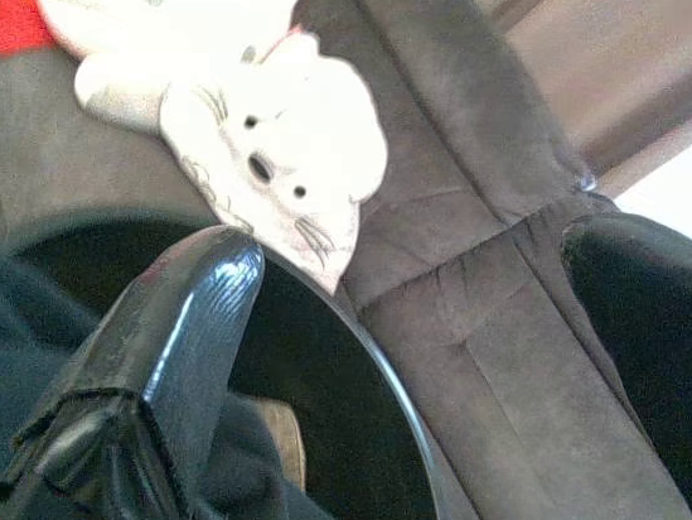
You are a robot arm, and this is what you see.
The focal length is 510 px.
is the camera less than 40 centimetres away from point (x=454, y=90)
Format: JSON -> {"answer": false}
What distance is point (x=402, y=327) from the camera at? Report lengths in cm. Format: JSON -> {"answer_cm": 95.4}
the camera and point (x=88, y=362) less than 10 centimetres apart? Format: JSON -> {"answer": true}
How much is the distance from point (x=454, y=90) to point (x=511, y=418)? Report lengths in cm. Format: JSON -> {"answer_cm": 63.0}
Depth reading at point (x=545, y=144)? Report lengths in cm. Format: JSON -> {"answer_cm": 100.5}
